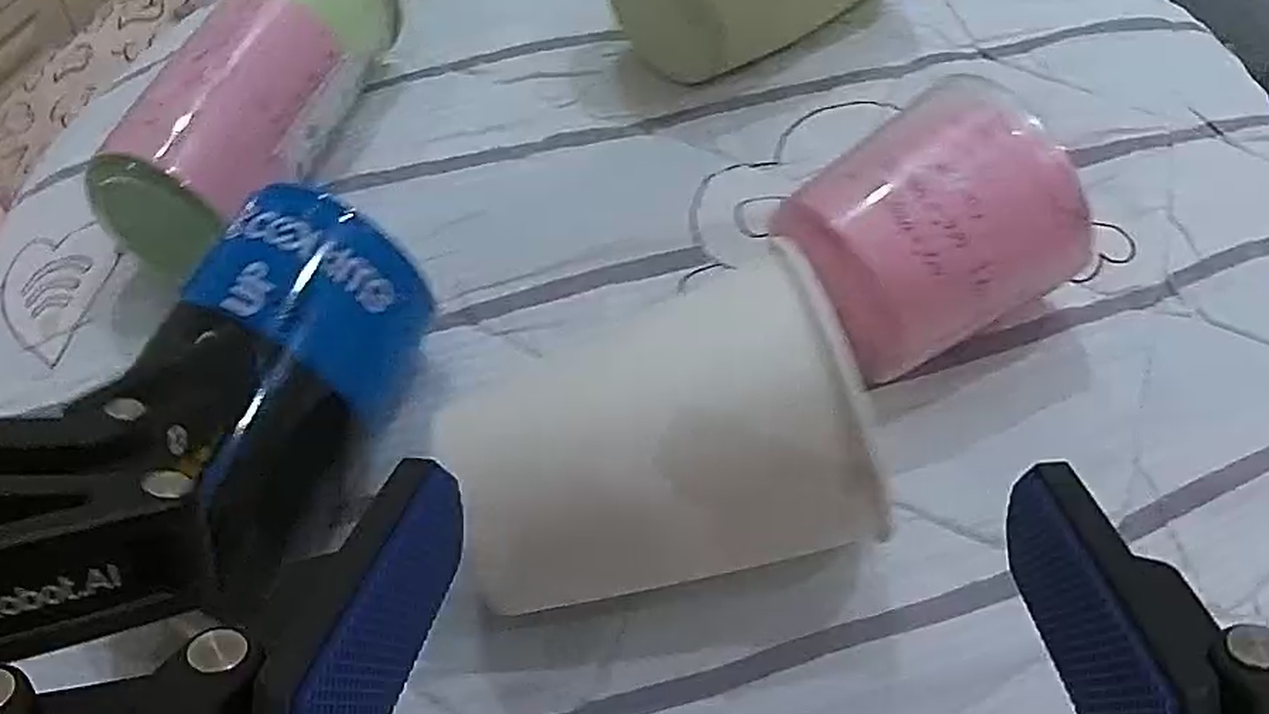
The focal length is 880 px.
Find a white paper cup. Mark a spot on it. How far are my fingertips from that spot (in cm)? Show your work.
Where the fingertips would meet: pixel (737, 490), depth ≈ 12.9 cm
White paper cup: pixel (703, 439), depth ≈ 16.6 cm
Forward = object depth − fingertip depth = 16.6 − 12.9 = 3.7 cm
Right of the fingertips ≈ -0.6 cm
Down from the fingertips ≈ 0.0 cm
Total distance = √(forward² + right² + down²) = √(3.7² + (-0.6)² + 0.0²) = 3.7 cm
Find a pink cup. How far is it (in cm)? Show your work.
Position in the image: (954, 215)
Opposite edges: (880, 127), (998, 319)
Span in pixels = √((998 − 880)² + (319 − 127)²) = 225 px
Real span ≈ 5.9 cm
Depth = focal length × real span ÷ span in pixels = 880 × 5.9 ÷ 225 = 23.1 cm
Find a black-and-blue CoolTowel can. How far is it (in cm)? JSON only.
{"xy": [303, 284], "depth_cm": 19.5}
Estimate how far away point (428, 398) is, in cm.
23.9
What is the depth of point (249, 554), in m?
0.171
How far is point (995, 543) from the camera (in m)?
0.204
